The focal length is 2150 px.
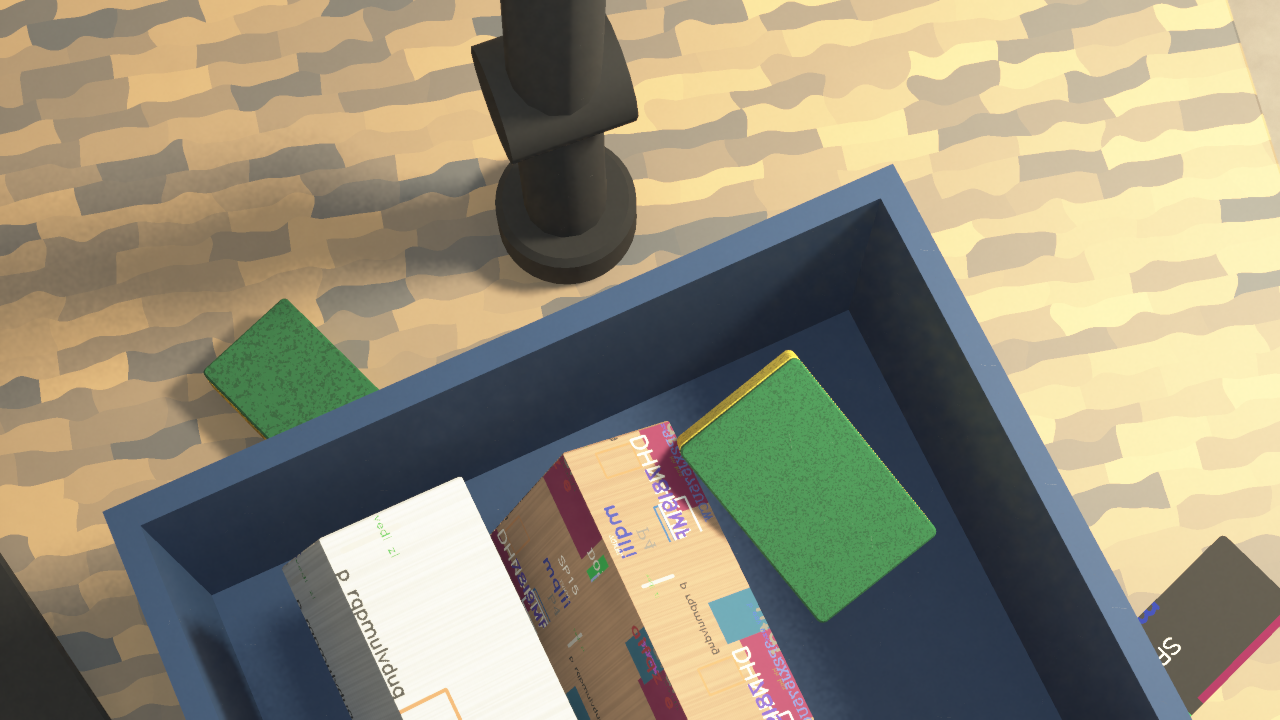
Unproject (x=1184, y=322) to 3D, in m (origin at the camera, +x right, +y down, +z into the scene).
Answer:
(0.297, -0.020, 1.174)

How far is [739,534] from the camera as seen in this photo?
113.7 cm

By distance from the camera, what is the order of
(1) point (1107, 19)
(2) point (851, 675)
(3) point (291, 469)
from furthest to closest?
1. (1) point (1107, 19)
2. (2) point (851, 675)
3. (3) point (291, 469)

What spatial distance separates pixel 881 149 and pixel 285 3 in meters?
0.350

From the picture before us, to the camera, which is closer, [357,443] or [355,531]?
[355,531]

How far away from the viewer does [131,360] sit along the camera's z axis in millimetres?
1169

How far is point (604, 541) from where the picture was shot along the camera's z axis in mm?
967

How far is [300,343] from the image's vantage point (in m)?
1.145

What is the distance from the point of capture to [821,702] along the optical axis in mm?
1111

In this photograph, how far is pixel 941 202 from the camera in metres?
1.195

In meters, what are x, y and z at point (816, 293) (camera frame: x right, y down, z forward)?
(0.092, -0.034, 1.115)

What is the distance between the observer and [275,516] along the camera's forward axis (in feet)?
3.441

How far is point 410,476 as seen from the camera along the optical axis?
1.090m

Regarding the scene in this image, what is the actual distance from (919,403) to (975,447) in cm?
7.4

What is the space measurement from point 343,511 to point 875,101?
0.380 m

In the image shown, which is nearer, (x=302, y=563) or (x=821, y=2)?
(x=302, y=563)

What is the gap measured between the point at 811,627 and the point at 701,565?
160 millimetres
